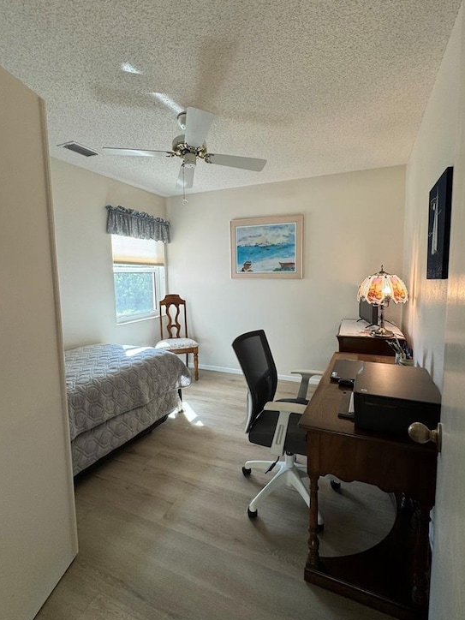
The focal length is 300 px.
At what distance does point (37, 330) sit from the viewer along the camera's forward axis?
1.26m

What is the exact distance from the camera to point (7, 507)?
1.14 metres

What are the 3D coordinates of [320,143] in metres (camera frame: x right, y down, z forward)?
(0.79, -1.48, 2.56)

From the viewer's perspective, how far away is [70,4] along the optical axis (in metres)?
1.24

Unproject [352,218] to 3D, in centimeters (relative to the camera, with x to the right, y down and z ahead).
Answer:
(139, -106, 333)

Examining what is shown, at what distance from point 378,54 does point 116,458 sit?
309cm

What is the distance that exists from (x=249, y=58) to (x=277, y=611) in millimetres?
2611

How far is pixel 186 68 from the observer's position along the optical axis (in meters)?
1.61

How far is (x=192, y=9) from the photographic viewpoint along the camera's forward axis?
1.25m

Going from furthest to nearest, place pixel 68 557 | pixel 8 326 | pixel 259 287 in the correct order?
pixel 259 287 > pixel 68 557 > pixel 8 326

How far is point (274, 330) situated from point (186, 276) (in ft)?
5.07

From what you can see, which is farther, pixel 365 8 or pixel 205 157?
pixel 205 157

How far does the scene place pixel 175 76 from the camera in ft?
5.50

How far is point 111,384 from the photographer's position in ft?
7.33

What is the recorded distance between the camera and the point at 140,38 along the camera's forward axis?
55.6 inches

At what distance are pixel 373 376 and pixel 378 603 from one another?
926 mm

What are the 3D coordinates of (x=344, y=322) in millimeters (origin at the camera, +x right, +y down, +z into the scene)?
(1213, 127, 3129)

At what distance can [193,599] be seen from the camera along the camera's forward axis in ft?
4.34

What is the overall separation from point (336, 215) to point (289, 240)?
63 centimetres

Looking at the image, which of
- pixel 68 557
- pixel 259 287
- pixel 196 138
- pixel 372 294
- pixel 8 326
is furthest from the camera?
pixel 259 287

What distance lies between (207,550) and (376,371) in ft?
4.11

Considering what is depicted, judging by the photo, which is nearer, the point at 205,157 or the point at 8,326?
the point at 8,326

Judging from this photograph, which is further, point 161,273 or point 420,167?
point 161,273
